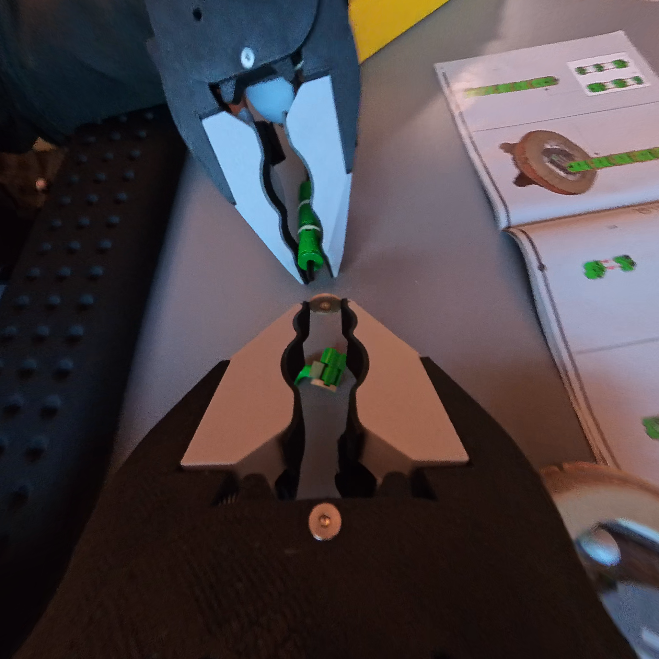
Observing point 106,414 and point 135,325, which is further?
point 135,325

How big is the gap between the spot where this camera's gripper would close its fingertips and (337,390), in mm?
55

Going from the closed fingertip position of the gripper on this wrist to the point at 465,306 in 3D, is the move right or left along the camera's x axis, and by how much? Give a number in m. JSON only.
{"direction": "right", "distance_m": 0.092}

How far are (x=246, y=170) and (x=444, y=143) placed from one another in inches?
7.02

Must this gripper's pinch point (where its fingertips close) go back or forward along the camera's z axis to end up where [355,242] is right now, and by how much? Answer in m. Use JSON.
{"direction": "forward", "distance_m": 0.054}

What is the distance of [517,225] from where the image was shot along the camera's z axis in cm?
20.0

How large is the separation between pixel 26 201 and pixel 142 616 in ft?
1.641

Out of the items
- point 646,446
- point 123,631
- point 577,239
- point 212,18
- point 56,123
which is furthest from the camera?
point 56,123

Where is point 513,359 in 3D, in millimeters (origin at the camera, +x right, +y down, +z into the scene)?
(113, 19, 170)

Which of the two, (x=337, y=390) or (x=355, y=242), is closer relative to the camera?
(x=337, y=390)

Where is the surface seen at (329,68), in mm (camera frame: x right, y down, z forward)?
(0, -117, 124)

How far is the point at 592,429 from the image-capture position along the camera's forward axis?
154 millimetres

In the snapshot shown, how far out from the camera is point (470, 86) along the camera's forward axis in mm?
252

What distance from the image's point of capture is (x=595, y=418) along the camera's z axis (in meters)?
0.155

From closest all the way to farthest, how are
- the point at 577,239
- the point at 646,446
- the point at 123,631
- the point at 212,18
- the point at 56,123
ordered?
1. the point at 123,631
2. the point at 212,18
3. the point at 646,446
4. the point at 577,239
5. the point at 56,123

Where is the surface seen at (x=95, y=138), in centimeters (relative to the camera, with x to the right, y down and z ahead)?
(-19.9, -16.2, 23.5)

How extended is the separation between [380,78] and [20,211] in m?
0.441

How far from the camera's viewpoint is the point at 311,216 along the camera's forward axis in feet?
0.587

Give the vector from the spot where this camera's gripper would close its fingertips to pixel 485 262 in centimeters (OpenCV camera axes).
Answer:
(11.1, -3.3, 4.0)

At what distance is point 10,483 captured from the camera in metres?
0.148

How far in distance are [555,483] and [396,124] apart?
0.277 meters

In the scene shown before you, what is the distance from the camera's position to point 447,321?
182 millimetres

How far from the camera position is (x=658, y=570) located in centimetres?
9.6

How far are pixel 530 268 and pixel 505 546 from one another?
0.593 ft

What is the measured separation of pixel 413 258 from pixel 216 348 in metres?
0.152

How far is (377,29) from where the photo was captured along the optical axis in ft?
0.836
